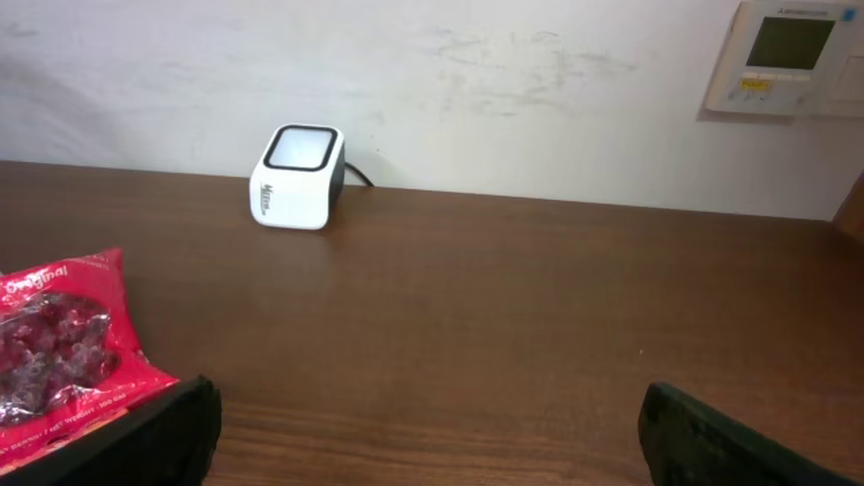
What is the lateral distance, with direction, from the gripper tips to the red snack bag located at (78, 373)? Roughly 21 centimetres to the left.
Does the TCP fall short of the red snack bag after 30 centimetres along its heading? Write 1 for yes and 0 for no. 0
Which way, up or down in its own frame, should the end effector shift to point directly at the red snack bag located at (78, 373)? Move the gripper down.
